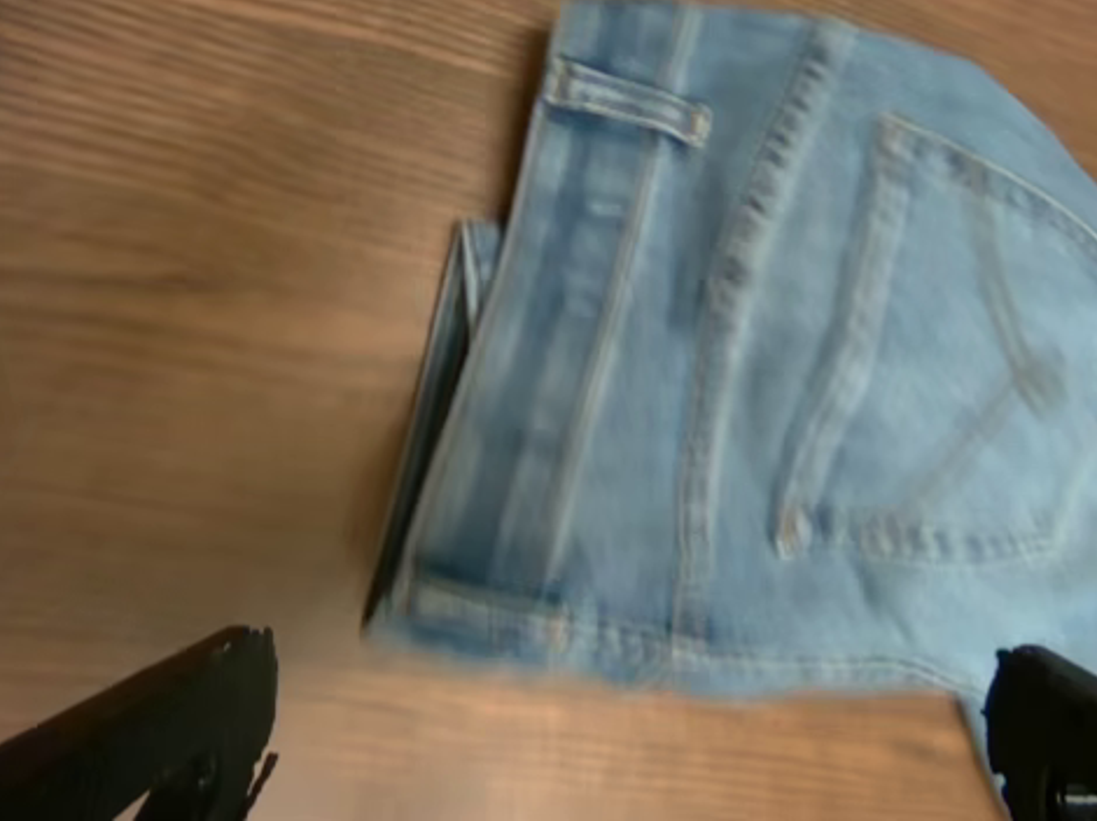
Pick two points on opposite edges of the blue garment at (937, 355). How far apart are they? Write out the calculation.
Physical size ~ 21.3 cm
Endpoints: (880, 688), (986, 76)
Size in pixels = sqrt((986 - 880)**2 + (688 - 76)**2) = 621 px
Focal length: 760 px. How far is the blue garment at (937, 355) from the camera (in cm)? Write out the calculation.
Distance = focal length * physical size / size in pixels = 760 * 21.3 / 621 = 26.1 cm
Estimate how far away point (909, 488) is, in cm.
25.0
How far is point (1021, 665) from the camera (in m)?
0.090
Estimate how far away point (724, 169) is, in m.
0.235
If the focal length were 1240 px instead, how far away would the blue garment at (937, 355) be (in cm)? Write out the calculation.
Distance = focal length * physical size / size in pixels = 1240 * 21.3 / 621 = 42.5 cm
